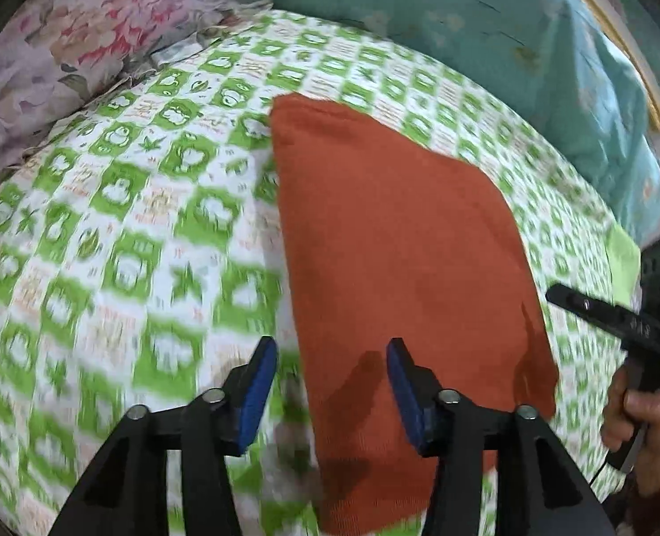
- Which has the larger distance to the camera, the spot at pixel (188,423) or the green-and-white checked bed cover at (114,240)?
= green-and-white checked bed cover at (114,240)
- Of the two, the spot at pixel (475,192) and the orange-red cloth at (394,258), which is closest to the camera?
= orange-red cloth at (394,258)
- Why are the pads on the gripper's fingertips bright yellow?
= They're actually blue, not yellow.
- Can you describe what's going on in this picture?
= A folded orange-red piece of fabric lies on a green-and-white checked sheet with little cartoon figures on it. Black gripper fingers reach in from the bottom, and a hand holding another black device shows at the right edge. Floral fabric and a teal cloth are visible at the top.
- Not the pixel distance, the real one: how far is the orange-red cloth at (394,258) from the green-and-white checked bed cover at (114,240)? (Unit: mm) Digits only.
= 184
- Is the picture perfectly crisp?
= No, it looks a little soft and blurry.
